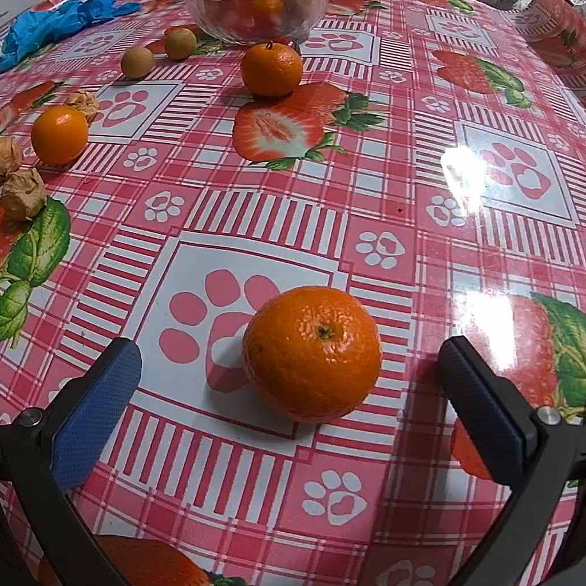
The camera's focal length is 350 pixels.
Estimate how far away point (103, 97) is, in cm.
22.0
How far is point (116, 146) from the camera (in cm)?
18.3
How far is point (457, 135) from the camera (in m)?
0.18
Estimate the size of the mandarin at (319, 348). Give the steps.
Physical size ≈ 3.6 cm
Edge pixels: (261, 393), (367, 312)
Apparent size = √((367 - 261)² + (393 - 312)²) = 133 px
